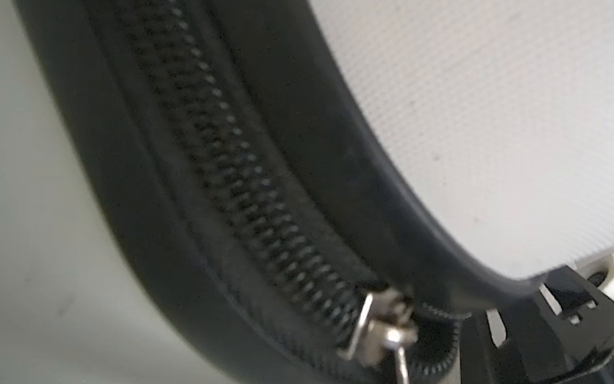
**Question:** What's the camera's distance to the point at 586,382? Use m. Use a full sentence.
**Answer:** The range from the camera to the point at 586,382 is 0.189 m.

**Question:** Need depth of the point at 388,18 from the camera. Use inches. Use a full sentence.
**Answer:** Looking through the camera, the point at 388,18 is about 2.1 in away.

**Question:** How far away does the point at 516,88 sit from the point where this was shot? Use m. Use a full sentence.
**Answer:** The point at 516,88 has a depth from the camera of 0.052 m.

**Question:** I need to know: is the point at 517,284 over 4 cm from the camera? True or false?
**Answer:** true

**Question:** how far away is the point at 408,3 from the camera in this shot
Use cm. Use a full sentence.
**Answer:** The depth of the point at 408,3 is 5.1 cm.

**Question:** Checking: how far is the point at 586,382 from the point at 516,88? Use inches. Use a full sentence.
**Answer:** The direct distance between the point at 586,382 and the point at 516,88 works out to 7.2 in.

